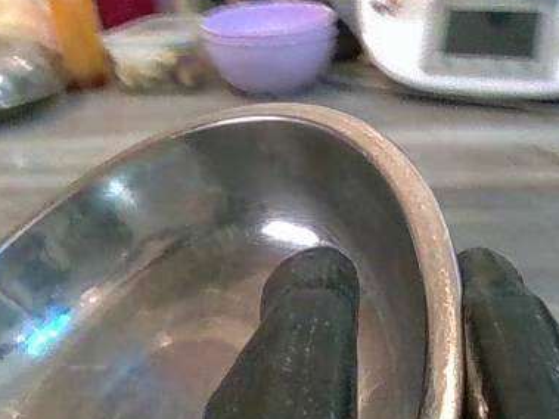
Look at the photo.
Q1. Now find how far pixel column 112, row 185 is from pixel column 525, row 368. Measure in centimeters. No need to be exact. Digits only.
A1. 14

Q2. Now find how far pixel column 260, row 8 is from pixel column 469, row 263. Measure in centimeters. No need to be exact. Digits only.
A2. 63

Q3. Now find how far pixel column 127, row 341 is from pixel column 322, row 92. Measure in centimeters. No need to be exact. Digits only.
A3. 49

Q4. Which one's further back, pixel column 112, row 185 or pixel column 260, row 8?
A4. pixel column 260, row 8

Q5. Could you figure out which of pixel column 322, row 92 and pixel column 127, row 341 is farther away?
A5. pixel column 322, row 92

